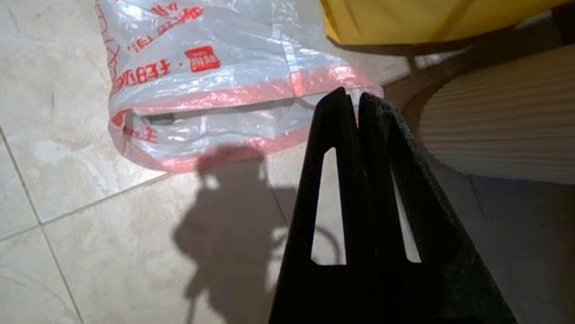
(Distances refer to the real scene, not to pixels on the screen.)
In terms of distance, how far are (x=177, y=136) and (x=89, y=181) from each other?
13.6 centimetres

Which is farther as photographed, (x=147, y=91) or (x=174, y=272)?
(x=174, y=272)

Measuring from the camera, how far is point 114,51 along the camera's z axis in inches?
25.04

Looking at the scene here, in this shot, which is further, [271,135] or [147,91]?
[271,135]

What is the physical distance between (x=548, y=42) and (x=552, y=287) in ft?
1.364

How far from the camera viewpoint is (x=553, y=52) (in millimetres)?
484

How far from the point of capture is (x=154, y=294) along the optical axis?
0.713 metres

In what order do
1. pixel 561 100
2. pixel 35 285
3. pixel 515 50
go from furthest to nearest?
pixel 515 50, pixel 35 285, pixel 561 100

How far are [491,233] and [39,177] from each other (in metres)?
0.676

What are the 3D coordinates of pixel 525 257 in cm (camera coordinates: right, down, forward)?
(39.5, 15.8, 81.7)

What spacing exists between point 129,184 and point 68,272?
138mm

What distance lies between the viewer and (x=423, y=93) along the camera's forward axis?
76.8 centimetres

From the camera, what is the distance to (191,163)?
2.315 ft

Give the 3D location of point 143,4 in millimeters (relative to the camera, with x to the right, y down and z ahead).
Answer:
(-174, -192, 608)

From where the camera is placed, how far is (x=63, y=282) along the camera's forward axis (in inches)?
27.28

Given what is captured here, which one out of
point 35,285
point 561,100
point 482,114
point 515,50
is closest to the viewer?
point 561,100

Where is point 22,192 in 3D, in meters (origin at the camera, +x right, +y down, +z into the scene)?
(-0.345, 0.039, 0.681)

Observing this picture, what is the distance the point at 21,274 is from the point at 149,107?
0.302 metres

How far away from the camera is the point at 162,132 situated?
667 mm

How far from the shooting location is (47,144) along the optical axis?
2.244 ft

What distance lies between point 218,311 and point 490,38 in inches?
23.84

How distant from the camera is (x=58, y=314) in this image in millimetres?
694

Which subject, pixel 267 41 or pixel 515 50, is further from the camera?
pixel 515 50
